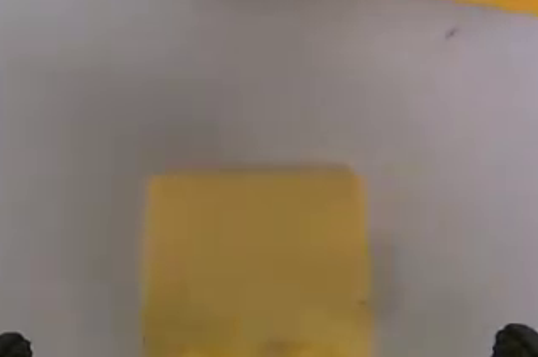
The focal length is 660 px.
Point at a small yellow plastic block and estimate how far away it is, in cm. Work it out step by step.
Location: (255, 271)
Edges: (146, 345), (370, 338)
Size in the image = sqrt((370 - 146)^2 + (345 - 338)^2) = 224 px
Actual size ≈ 2.8 cm
Depth = focal length * actual size / size in the image = 660 * 2.8 / 224 = 8.2 cm
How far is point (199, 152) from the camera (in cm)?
10.5
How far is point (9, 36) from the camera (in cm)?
9.9
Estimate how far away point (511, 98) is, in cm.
10.2
